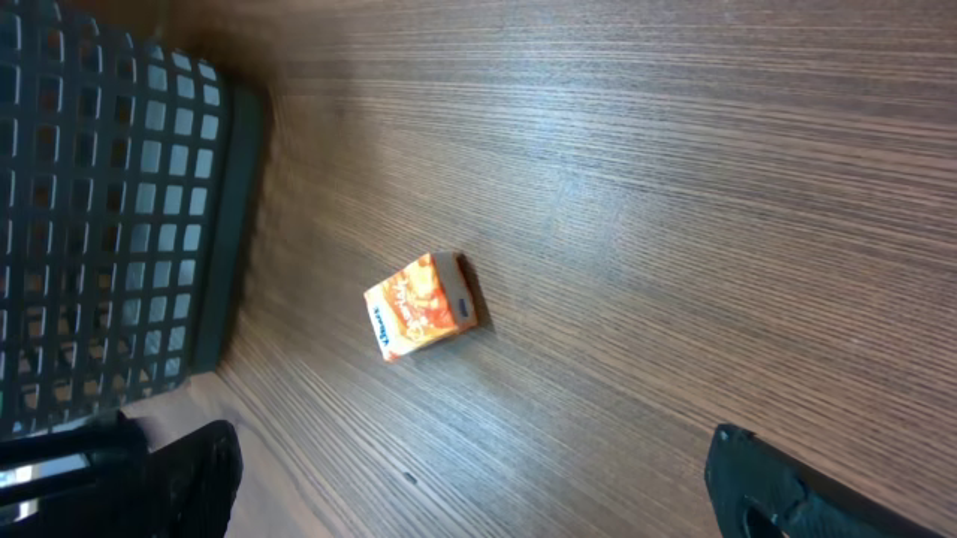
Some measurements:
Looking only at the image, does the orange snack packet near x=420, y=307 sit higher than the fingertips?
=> Yes
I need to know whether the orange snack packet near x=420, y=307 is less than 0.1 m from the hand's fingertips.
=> No
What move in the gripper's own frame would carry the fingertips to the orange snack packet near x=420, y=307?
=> 0.034 m to the left, 0.077 m down, 0.194 m forward
